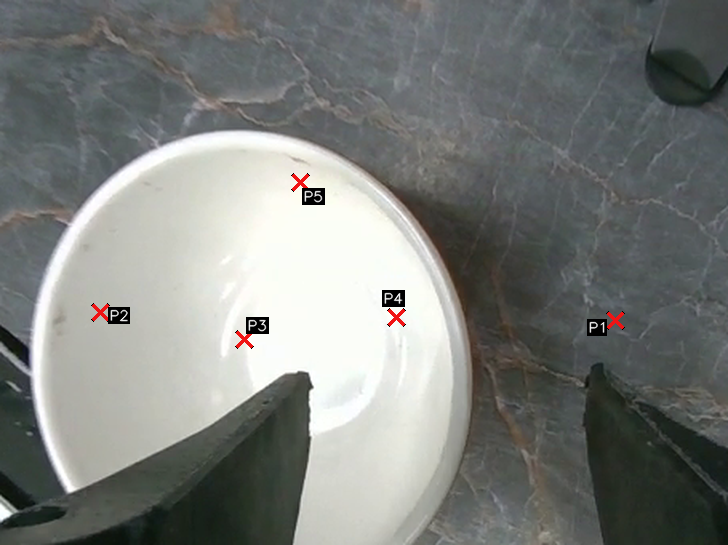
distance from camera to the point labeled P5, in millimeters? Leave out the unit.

197

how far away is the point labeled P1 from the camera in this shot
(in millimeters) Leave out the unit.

193

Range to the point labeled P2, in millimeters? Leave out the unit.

195

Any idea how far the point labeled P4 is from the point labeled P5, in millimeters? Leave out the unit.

47

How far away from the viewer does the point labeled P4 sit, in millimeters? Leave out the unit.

206

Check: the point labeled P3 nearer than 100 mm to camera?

no

